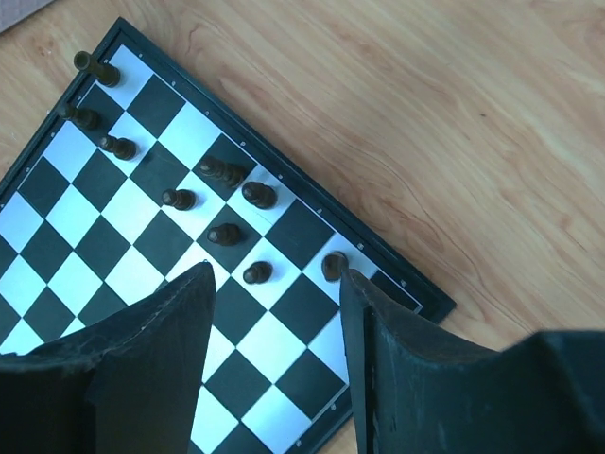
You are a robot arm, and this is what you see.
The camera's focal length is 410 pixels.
[INFO] viewer distance to the surface at [319, 257]: 0.270 meters.
[INFO] viewer distance to the surface at [211, 113]: 0.285 meters.
[INFO] viewer distance to the surface at [407, 184]: 0.281 meters.
[INFO] viewer distance to the surface at [86, 358]: 0.061 meters.
[INFO] viewer distance to the surface at [563, 134]: 0.263 meters.
